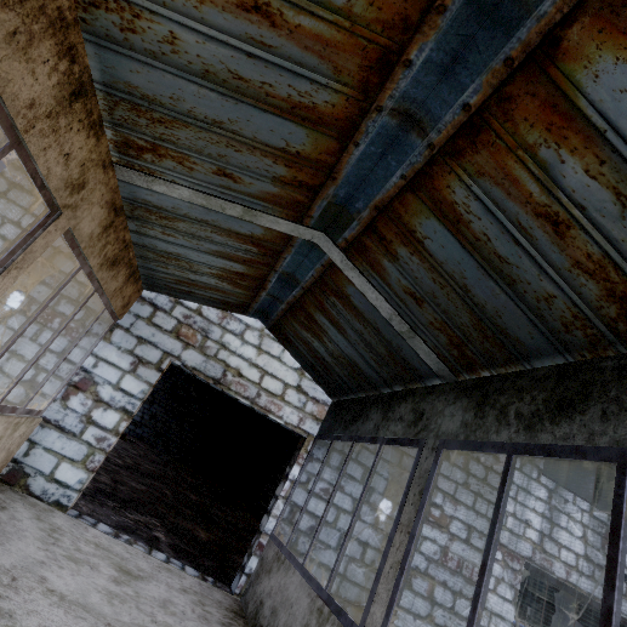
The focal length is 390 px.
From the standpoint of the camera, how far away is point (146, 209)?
12.0 ft

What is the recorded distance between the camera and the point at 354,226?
315 cm

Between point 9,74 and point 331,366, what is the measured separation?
448 cm

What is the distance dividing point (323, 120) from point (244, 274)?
8.81 ft

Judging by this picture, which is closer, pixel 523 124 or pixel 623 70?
pixel 623 70

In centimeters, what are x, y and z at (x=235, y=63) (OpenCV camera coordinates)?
(-42, -135, 203)

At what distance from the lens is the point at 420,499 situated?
3.13 metres

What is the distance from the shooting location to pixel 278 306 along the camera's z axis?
17.8 ft

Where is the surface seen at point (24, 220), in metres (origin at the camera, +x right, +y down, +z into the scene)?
(-4.23, -1.39, 5.68)

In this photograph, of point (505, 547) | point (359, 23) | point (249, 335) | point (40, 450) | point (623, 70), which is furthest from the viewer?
point (505, 547)

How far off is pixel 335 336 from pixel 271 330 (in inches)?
71.6

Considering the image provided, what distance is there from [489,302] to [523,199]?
2.75ft

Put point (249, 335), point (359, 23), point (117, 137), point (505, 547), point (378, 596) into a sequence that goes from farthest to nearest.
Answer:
point (505, 547) > point (249, 335) > point (378, 596) > point (117, 137) > point (359, 23)

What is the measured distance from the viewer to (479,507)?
267 inches

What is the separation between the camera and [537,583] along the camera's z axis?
26.9 metres

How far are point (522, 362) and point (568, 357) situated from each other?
1.15ft

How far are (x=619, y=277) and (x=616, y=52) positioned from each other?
1050mm

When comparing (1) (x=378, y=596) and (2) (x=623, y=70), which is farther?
(1) (x=378, y=596)

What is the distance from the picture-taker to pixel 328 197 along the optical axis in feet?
9.84

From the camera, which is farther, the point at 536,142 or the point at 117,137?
the point at 117,137

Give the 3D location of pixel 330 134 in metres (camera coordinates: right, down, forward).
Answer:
(0.11, -1.13, 2.39)

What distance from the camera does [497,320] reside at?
108 inches

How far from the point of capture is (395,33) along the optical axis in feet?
5.72
